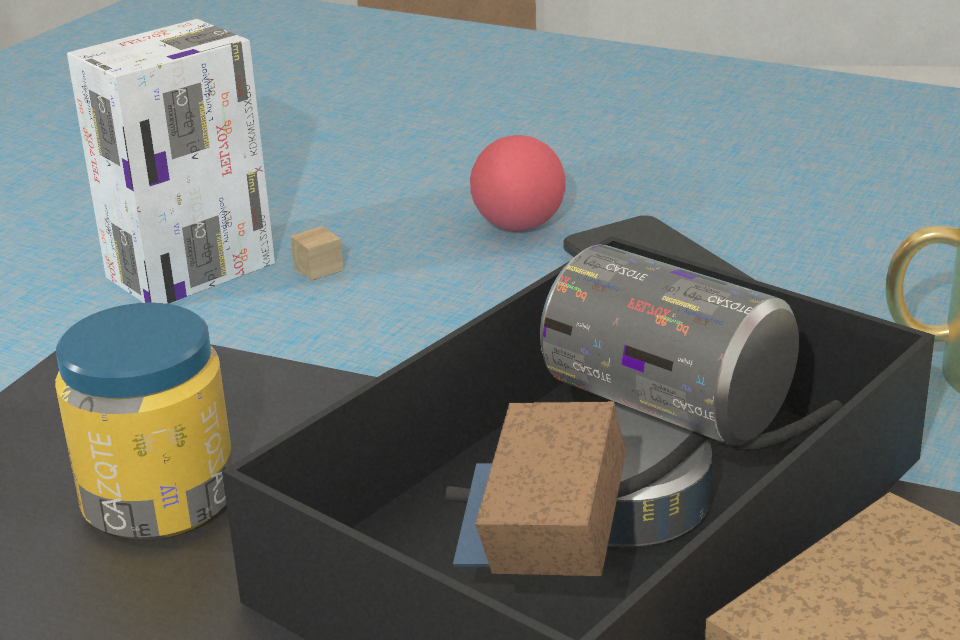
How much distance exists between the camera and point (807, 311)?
0.81 meters

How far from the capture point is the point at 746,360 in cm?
70.8

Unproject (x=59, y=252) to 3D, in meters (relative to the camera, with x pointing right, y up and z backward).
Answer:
(-0.295, 0.047, -1.066)

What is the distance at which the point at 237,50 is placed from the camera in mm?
958

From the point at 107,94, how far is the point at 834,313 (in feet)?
1.48

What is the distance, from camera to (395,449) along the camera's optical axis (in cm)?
77.3

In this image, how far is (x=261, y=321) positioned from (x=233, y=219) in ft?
0.26

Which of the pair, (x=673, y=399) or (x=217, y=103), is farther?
(x=217, y=103)

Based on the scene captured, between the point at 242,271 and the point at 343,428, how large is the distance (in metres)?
0.31

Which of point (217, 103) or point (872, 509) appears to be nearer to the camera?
point (872, 509)

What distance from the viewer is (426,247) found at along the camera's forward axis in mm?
1051

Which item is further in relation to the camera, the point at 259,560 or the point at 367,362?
the point at 367,362

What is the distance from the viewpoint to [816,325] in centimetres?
80.7

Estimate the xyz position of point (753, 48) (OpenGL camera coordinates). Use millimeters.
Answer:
(567, 563, -3157)

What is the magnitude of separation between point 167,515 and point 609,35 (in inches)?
100.86

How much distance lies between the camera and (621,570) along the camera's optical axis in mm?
726

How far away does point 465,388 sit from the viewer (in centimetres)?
80.5
